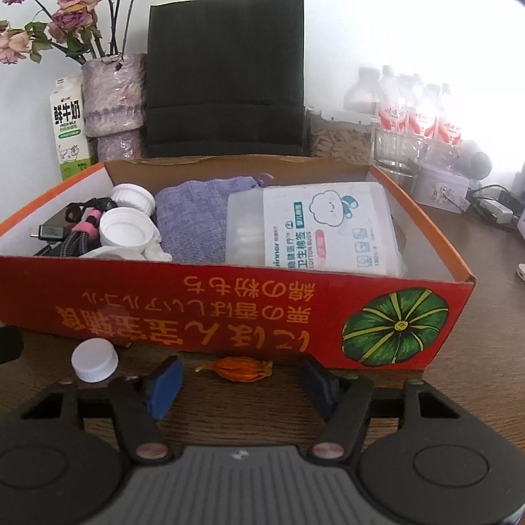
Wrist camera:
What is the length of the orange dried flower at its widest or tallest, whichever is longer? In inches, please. Approximately 1.7 in.
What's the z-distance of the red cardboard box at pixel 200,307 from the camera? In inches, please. I'd say 5.8 in.
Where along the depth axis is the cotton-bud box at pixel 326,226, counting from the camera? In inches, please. It's 5.4 in away.
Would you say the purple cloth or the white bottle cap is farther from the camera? I'd go with the purple cloth.
